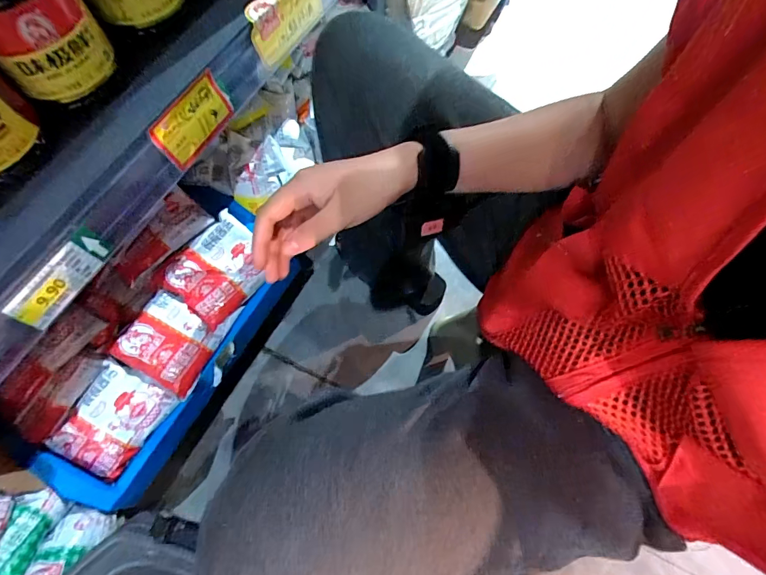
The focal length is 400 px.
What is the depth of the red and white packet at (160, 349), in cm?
52.4
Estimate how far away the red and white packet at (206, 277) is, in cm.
56.1
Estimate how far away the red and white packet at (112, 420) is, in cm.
50.2
